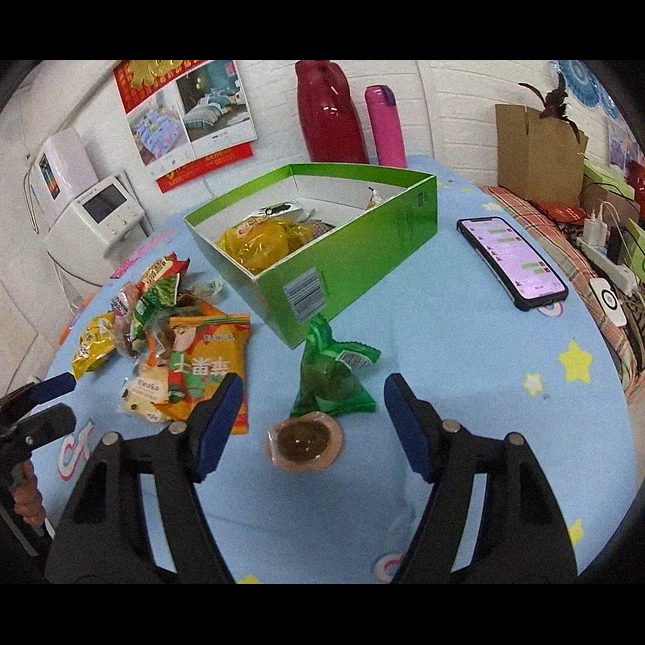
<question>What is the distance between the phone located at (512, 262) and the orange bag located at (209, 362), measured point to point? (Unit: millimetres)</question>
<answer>About 278 mm.</answer>
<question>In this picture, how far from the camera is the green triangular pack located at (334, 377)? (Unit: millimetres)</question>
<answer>Close to 128 mm.</answer>
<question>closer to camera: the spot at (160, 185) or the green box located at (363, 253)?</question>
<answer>The green box located at (363, 253) is the nearer one.</answer>
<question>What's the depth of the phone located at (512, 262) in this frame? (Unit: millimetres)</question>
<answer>The depth is 173 mm.</answer>
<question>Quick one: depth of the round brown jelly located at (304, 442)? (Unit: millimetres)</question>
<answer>The round brown jelly located at (304, 442) sits about 125 mm away.</answer>
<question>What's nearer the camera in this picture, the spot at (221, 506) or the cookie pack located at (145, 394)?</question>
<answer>That's the spot at (221, 506).</answer>
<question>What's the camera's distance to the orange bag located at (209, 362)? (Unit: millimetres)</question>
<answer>It's roughly 173 mm from the lens.</answer>
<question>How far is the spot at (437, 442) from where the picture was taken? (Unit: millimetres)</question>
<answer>About 66 mm.</answer>
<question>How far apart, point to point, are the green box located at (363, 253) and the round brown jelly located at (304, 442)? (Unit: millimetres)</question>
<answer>Estimated: 138 mm.</answer>
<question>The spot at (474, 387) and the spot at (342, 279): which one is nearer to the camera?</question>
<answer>The spot at (474, 387), I think.</answer>
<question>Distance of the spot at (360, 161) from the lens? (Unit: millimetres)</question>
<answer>I'd say 465 mm.</answer>
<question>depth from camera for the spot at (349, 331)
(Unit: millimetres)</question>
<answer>Close to 185 mm.</answer>
